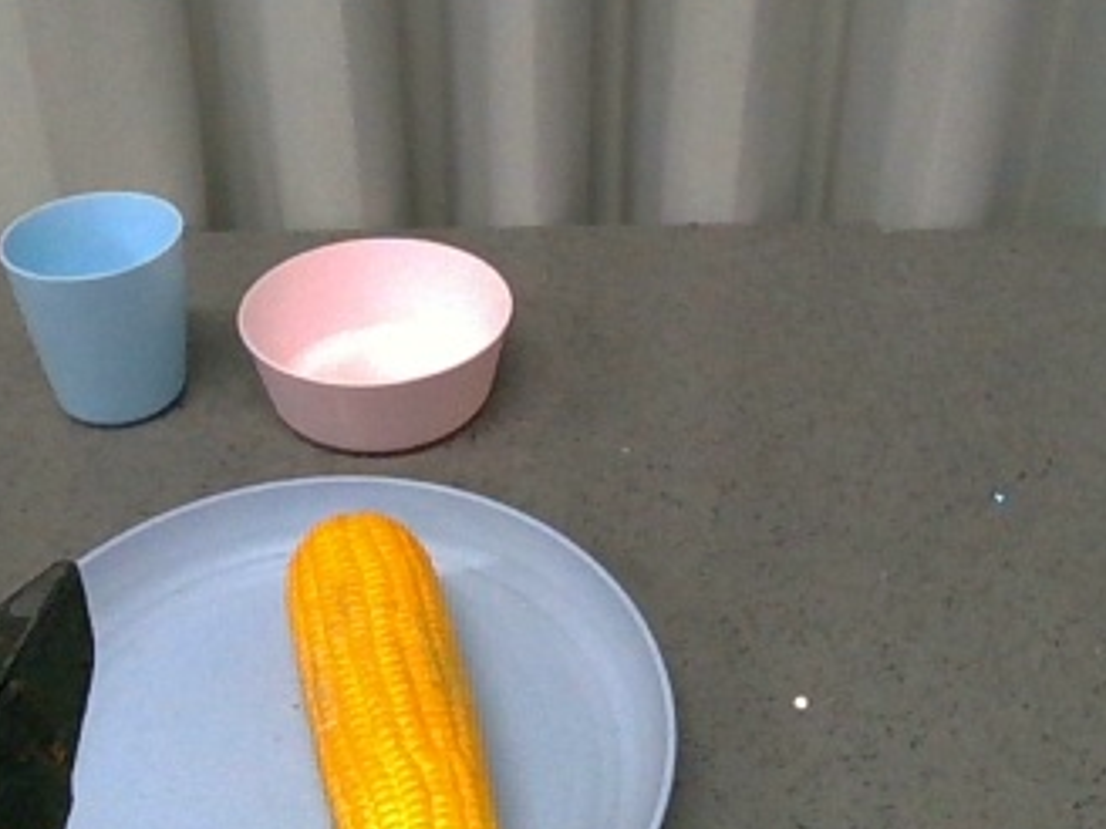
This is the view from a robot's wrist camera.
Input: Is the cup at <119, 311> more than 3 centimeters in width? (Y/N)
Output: Y
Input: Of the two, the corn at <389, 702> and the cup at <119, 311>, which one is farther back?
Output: The more distant is the cup.
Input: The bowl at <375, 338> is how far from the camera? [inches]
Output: Approximately 25.1 inches.
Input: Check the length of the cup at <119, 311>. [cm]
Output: 10.5 centimeters or so.
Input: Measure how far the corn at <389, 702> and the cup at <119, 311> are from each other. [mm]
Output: About 238 millimeters apart.
